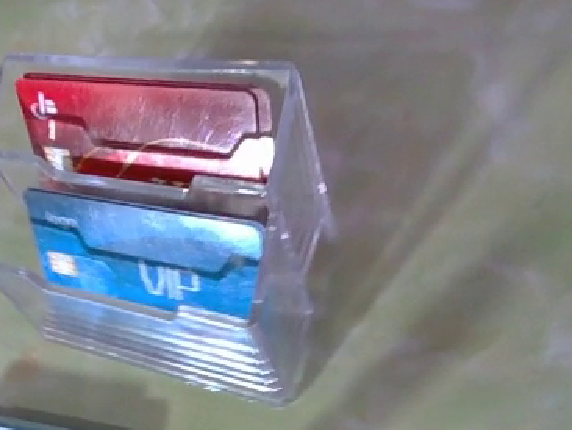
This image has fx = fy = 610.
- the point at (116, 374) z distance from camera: 212 mm
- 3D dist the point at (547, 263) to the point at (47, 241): 157 mm
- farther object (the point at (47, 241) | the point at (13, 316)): the point at (13, 316)
